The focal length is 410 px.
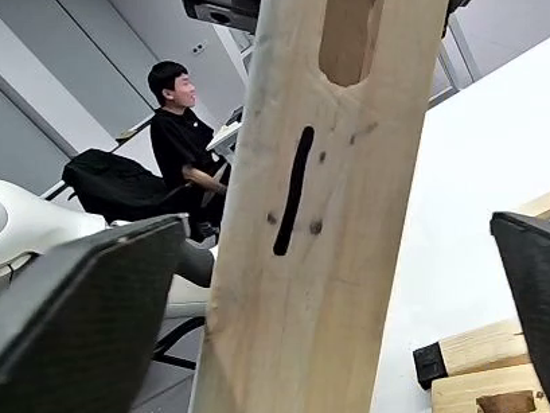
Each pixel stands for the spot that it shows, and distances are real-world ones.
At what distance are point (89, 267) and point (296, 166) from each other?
4.1 centimetres

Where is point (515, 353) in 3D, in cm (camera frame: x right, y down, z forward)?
(16.2, 9.9, 25.9)

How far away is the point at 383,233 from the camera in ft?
0.284

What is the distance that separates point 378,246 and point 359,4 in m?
0.053

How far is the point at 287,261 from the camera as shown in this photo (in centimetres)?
8.7

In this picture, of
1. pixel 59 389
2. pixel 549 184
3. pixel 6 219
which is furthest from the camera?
pixel 549 184

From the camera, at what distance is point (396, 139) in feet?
0.287

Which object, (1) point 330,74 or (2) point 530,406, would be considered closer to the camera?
(1) point 330,74

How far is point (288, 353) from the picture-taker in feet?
0.280

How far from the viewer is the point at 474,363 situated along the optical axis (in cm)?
27.6

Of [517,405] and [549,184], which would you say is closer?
[517,405]

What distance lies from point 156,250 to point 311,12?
2.40 inches

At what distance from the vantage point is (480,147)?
540 mm

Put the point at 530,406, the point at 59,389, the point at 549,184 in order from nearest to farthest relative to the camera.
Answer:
the point at 59,389, the point at 530,406, the point at 549,184

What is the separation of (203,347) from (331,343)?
0.027 m

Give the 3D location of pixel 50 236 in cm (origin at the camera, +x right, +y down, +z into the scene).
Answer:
(-15.7, 2.1, 31.5)

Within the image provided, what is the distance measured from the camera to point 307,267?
0.086 m

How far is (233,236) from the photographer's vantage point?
89 millimetres

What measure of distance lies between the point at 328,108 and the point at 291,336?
0.049m

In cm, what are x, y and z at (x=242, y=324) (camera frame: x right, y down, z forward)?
(-0.6, 2.5, 8.7)

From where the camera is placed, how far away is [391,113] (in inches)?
3.44

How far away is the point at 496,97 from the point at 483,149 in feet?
0.505
